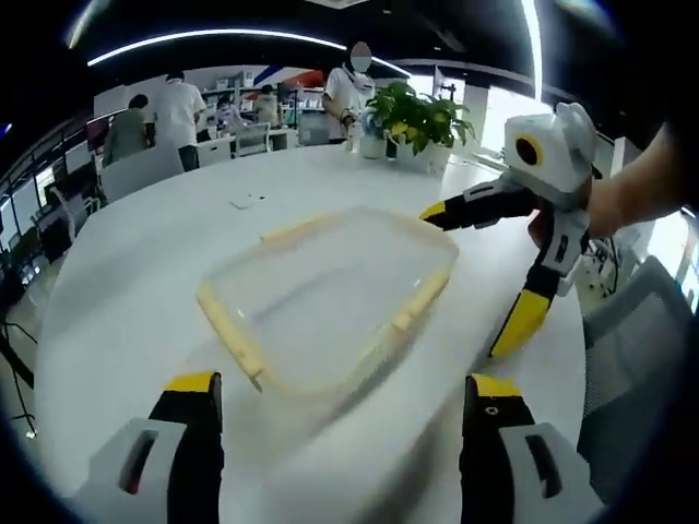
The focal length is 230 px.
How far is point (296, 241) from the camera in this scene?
170 mm

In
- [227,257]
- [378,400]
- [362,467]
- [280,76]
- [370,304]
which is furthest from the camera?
[280,76]

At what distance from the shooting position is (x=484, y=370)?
6.21 inches

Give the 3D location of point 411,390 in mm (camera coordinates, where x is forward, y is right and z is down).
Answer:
(148, 47, 87)

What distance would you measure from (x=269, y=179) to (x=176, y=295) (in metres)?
0.427

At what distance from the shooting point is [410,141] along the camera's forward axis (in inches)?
24.93

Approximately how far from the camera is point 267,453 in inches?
4.11

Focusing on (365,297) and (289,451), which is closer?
(289,451)

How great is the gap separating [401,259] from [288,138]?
3.340 meters

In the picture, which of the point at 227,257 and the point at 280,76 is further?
the point at 280,76

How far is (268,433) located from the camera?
11.6cm

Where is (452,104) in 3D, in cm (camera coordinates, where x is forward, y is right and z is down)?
(56.1, 35.4, -55.3)

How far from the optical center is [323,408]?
135 millimetres

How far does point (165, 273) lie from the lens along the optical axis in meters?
0.229

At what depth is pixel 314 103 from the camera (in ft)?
13.698

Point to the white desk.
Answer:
[131, 295]

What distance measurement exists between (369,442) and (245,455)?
0.263 feet

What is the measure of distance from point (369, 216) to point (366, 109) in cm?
80.9
